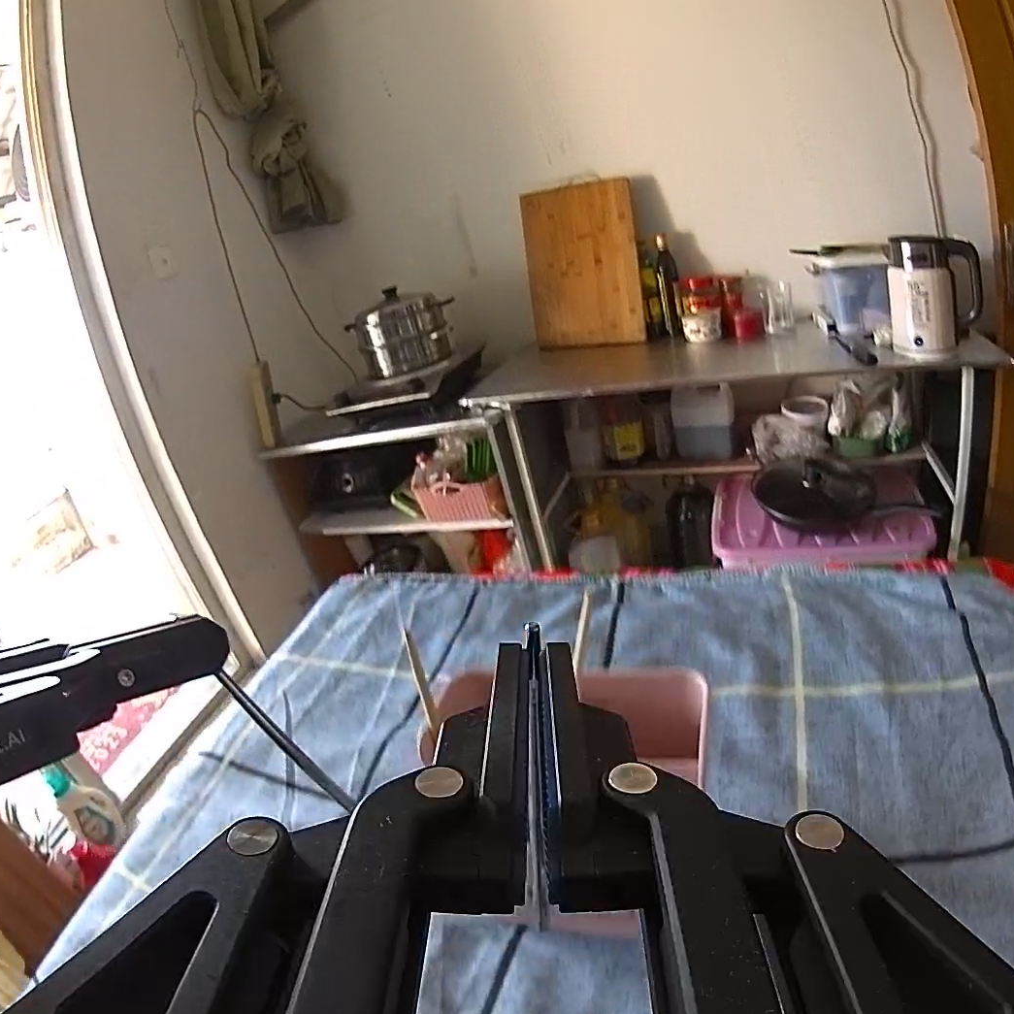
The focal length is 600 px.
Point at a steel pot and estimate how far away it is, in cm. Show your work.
Pixel: (403, 335)
Edge pixels: (359, 347), (444, 312)
Span in the image = √((444 - 359)² + (347 - 312)²) = 92 px
Physical span ≈ 23.8 cm
Depth = focal length · physical span / span in the image = 600 · 23.8 / 92 = 155.2 cm
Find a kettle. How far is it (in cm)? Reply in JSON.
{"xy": [926, 317], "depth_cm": 91.7}
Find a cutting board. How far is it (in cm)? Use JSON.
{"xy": [580, 239], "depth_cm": 145.3}
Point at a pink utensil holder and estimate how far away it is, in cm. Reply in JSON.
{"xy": [662, 703], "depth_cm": 31.0}
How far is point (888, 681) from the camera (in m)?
0.403
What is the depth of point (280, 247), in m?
1.572
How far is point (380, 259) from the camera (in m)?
1.691
